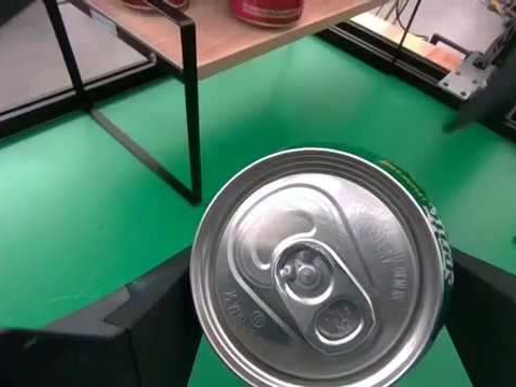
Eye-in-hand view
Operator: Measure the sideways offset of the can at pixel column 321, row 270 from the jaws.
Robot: Left by 0.3 centimeters.
